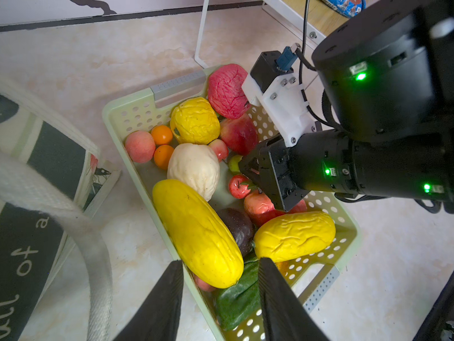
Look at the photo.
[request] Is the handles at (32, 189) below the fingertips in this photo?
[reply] no
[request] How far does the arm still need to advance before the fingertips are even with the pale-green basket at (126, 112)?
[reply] 18 centimeters
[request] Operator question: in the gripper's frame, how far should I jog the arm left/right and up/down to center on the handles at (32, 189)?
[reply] left: 9 centimeters and up: 4 centimeters
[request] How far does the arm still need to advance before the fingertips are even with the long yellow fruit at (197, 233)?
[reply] 7 centimeters
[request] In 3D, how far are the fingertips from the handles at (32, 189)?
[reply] 10 centimeters
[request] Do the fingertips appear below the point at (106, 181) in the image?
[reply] yes
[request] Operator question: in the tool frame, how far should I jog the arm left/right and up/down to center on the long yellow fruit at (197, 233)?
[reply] left: 2 centimeters and down: 5 centimeters
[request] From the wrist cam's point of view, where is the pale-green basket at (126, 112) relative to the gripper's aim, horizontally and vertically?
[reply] left: 11 centimeters and up: 3 centimeters
